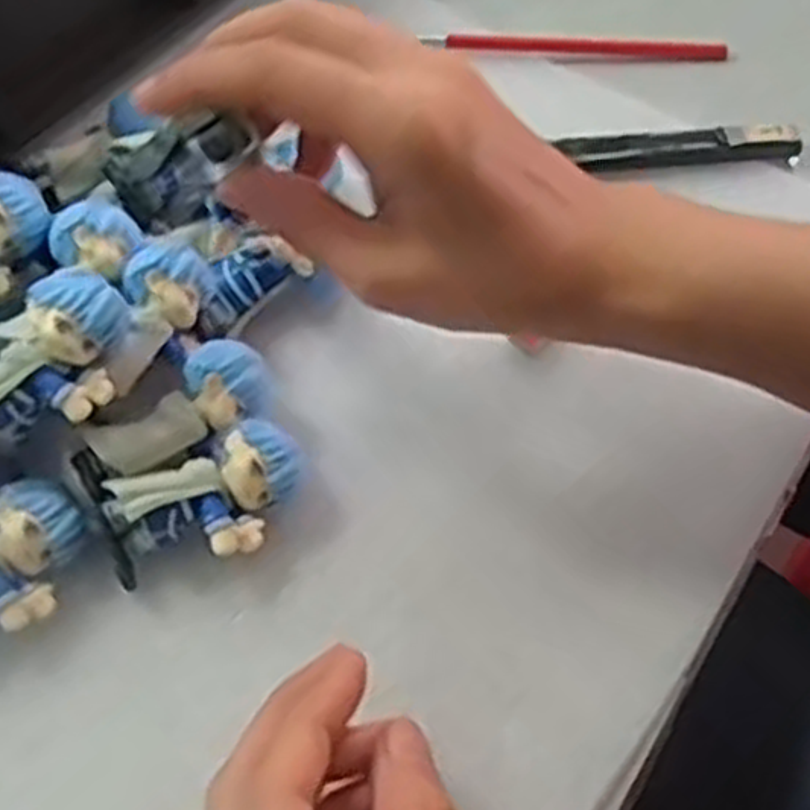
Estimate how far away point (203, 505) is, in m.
0.33
